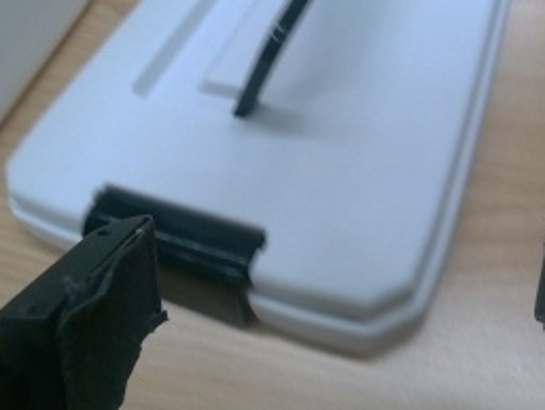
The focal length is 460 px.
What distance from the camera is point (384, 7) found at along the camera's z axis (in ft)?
0.685

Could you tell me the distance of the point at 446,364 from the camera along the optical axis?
151mm

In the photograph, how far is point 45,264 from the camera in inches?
7.92

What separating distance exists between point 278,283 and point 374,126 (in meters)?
0.070

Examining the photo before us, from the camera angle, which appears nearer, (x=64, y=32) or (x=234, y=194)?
(x=234, y=194)

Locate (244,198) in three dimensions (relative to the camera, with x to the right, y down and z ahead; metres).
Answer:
(-0.009, -0.002, 0.165)

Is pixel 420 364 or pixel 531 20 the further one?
pixel 531 20

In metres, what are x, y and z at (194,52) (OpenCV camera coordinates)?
(-0.037, -0.072, 0.221)

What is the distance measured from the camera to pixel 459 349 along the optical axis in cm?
15.2

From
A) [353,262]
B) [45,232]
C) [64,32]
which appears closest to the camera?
[353,262]

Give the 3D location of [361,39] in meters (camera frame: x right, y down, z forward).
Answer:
(0.039, -0.072, 0.200)

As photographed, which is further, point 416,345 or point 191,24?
point 191,24

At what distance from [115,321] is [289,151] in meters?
0.110

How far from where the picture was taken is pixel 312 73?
0.194 meters

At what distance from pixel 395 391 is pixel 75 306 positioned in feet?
0.386

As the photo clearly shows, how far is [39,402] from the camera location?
0.210 ft

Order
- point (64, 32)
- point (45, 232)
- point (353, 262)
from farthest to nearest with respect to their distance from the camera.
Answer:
point (64, 32) > point (45, 232) > point (353, 262)

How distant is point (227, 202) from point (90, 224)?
0.169 ft

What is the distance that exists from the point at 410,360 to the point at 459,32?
137 mm

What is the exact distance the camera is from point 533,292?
0.157 meters

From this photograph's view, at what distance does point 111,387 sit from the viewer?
74 mm

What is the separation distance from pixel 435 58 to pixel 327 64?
45mm

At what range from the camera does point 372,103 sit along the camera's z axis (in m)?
0.179
